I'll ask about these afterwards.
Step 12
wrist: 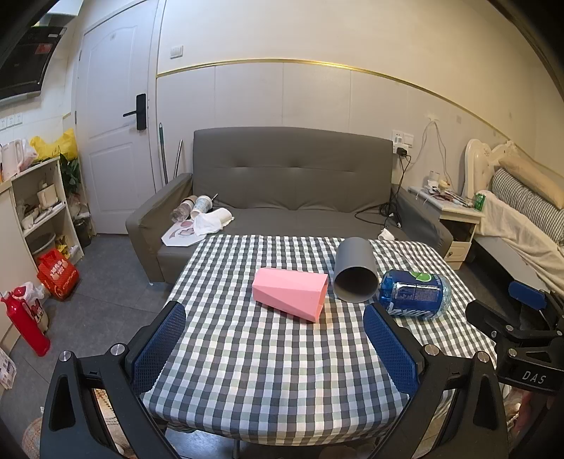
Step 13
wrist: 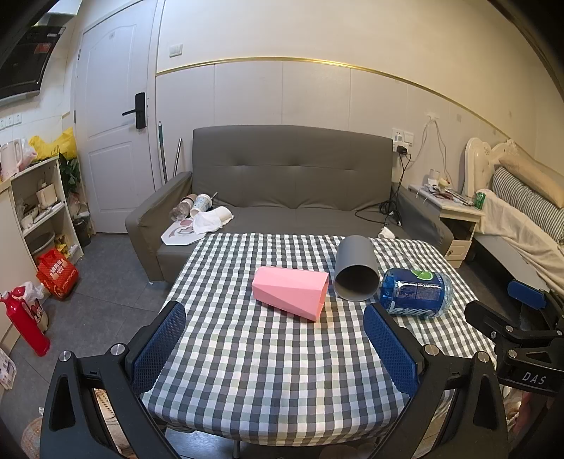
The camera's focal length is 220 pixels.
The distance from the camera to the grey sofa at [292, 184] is 114.4 centimeters.
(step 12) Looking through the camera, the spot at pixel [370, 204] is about 116.4 centimeters away.
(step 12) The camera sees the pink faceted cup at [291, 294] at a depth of 27.2 centimeters.
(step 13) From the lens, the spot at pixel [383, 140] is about 104.1 centimeters away.
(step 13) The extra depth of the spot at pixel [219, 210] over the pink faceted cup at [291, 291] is 73.5 centimeters.
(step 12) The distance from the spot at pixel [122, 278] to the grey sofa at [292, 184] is 116.9 centimeters.
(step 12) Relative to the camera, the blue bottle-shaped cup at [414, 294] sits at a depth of 25.4 centimeters.
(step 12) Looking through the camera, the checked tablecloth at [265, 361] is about 23.2 centimeters away.
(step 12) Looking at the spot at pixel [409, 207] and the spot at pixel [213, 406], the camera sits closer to the spot at pixel [213, 406].
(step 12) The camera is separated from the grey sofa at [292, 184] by 114.7 centimeters.
